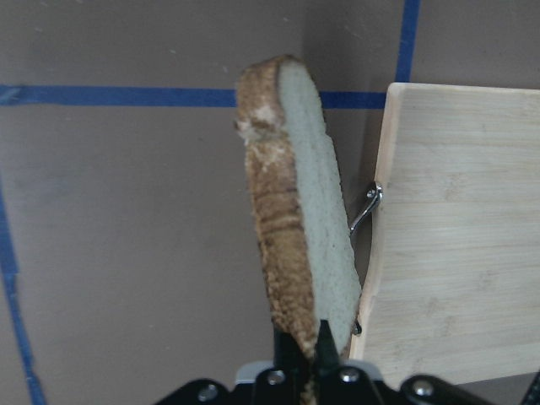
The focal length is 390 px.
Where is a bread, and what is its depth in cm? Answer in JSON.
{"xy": [291, 166], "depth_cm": 13.2}
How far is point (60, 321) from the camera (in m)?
0.25
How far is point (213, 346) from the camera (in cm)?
27.7
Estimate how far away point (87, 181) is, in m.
0.22
